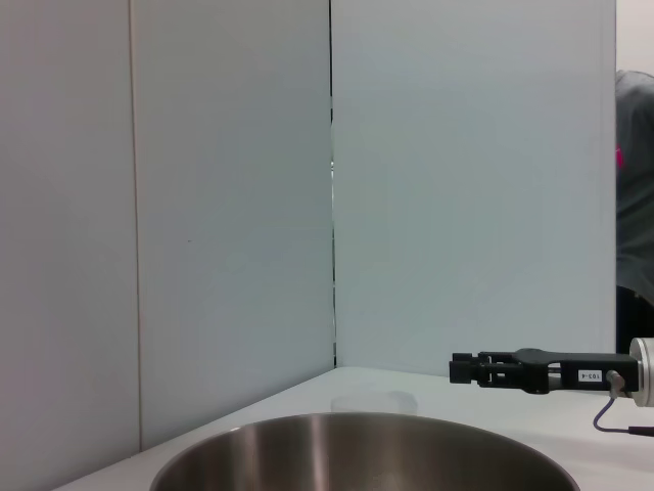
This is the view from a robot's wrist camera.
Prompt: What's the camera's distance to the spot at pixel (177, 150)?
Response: 679 mm.

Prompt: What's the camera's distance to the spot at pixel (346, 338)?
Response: 980 mm.

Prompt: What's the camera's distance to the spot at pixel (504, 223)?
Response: 848 mm.

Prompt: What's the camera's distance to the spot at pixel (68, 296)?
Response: 563 mm.

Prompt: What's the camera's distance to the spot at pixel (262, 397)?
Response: 811 mm.

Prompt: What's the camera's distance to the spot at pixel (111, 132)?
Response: 602 mm.

